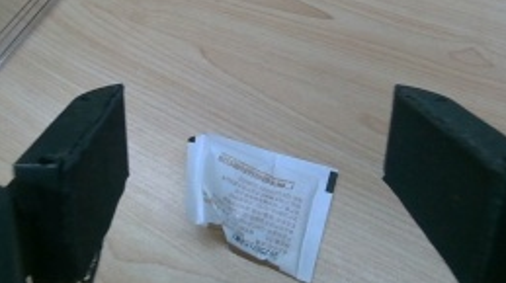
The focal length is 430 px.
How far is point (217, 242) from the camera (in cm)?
17.9
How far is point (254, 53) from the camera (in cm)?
22.8
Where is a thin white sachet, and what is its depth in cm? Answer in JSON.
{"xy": [260, 190], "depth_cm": 18.0}
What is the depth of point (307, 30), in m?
0.234
